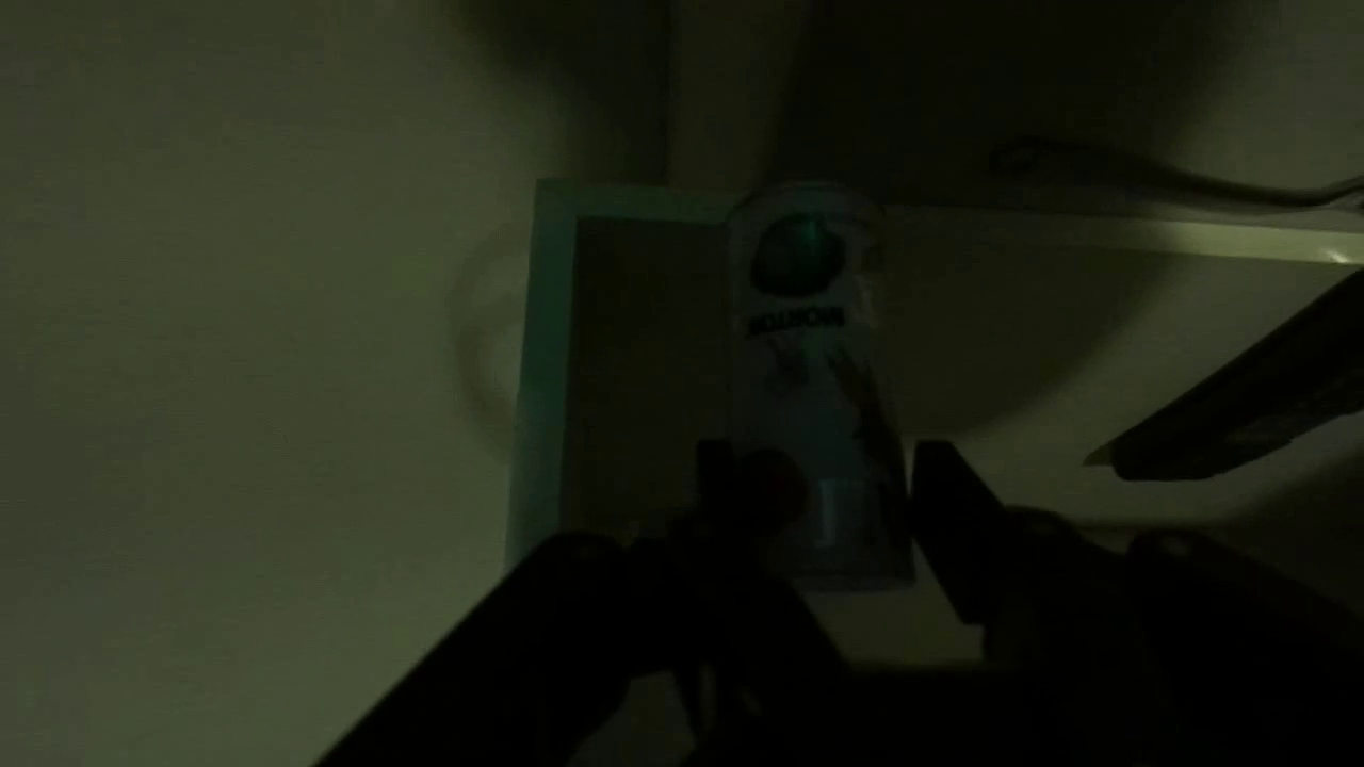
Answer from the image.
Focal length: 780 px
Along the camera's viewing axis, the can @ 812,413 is 16.1 cm out.
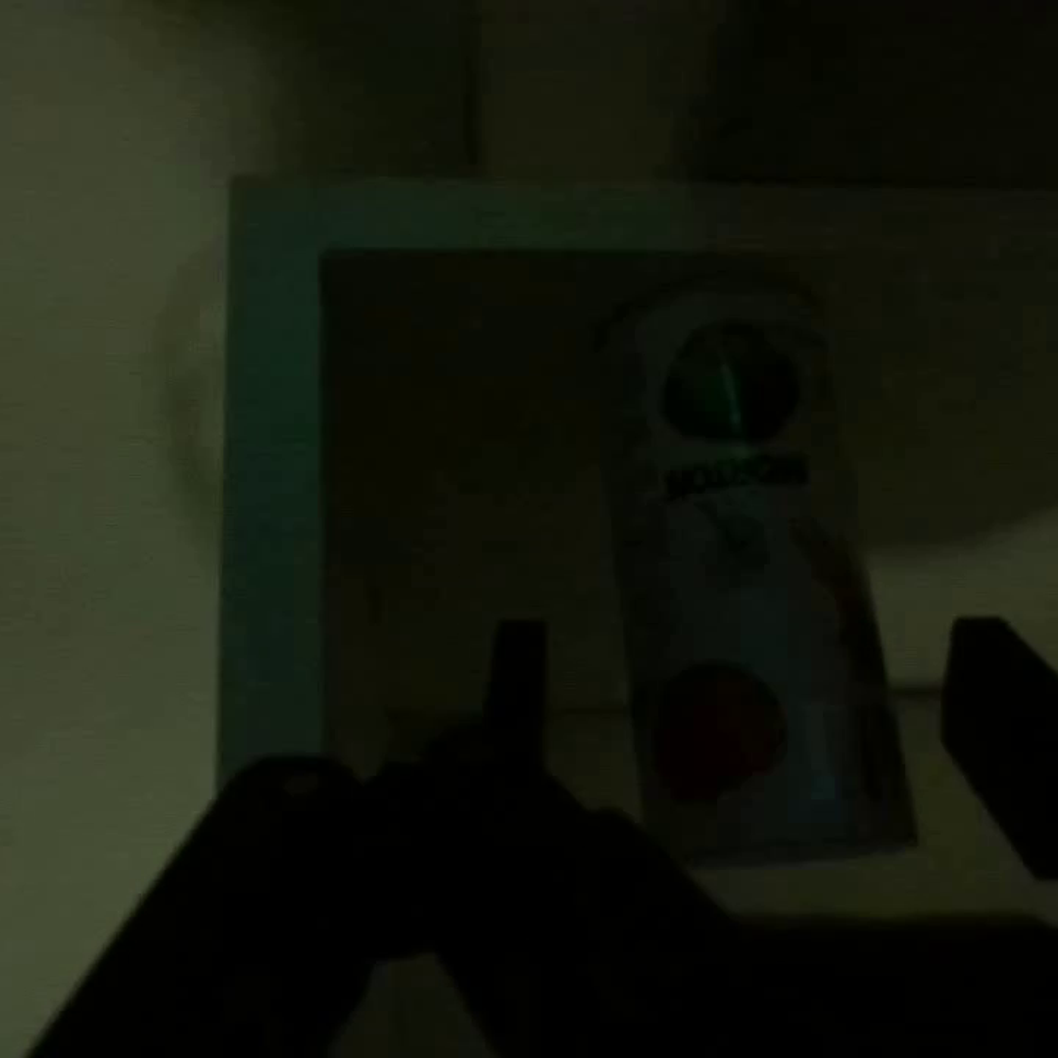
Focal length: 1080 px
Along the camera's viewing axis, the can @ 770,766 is 14.9 cm out.
